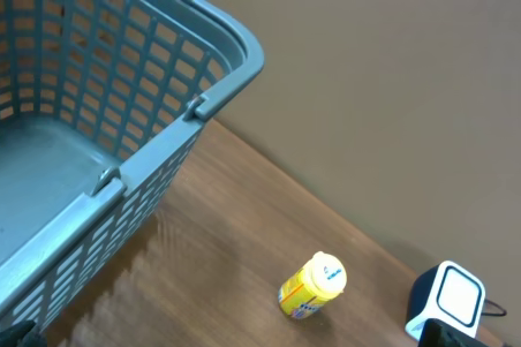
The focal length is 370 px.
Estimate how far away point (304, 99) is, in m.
0.65
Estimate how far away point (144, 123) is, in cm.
49.7
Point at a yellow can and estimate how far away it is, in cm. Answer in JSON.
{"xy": [317, 283], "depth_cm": 46.7}
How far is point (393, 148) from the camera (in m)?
0.62
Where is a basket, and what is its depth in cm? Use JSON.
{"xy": [43, 99], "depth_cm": 51.1}
